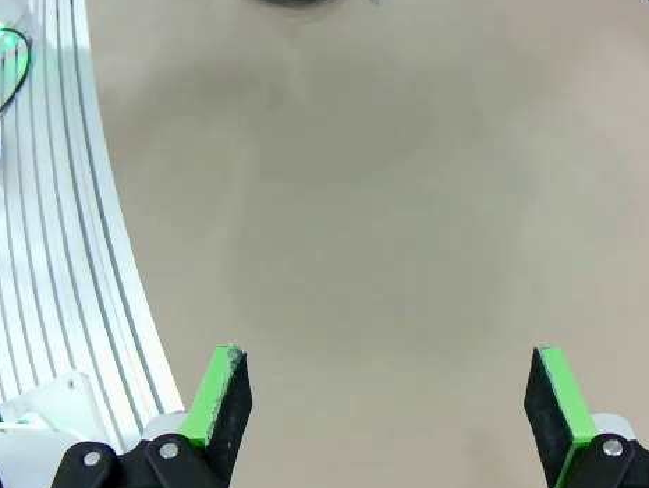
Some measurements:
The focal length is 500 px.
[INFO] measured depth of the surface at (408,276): 14.5 inches
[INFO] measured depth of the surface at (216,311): 14.8 inches
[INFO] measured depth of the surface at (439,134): 16.1 inches
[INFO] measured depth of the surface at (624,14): 17.3 inches
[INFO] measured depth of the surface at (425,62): 17.1 inches
